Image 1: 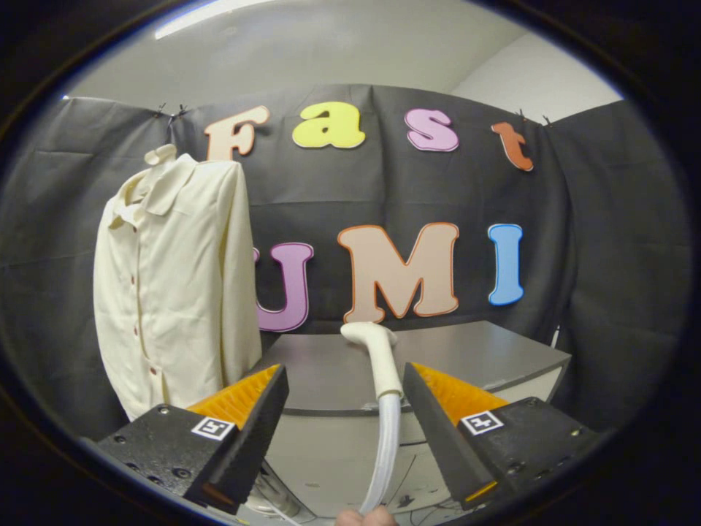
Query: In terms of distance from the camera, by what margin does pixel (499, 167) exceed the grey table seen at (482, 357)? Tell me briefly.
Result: Around 0.344 m, I think.
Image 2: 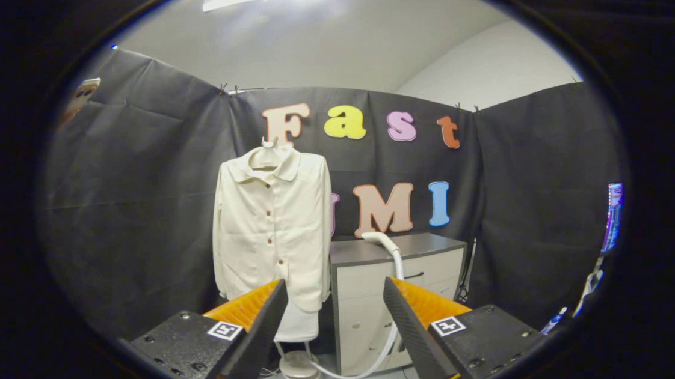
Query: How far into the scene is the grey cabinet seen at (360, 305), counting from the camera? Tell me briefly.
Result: The depth is 0.577 m.
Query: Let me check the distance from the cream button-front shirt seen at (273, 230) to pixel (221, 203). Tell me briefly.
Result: Around 0.218 m, point to point.
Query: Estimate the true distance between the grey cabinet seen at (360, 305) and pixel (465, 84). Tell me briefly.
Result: It comes to 2.001 m.
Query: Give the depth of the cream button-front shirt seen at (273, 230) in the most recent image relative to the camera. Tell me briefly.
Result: Around 0.587 m.
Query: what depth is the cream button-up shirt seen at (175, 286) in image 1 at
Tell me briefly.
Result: It's roughly 0.278 m from the lens.
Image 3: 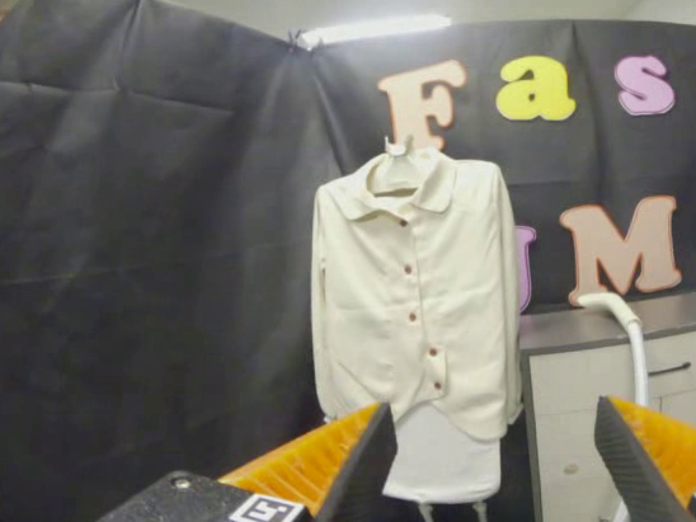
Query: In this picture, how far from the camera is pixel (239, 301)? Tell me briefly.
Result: Its depth is about 0.945 m.
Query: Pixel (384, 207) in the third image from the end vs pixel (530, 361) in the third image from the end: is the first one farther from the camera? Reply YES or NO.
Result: YES.
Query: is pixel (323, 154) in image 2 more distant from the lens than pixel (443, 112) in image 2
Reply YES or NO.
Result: NO.
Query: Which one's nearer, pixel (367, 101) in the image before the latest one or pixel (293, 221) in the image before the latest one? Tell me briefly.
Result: Pixel (293, 221) in the image before the latest one is the nearer one.
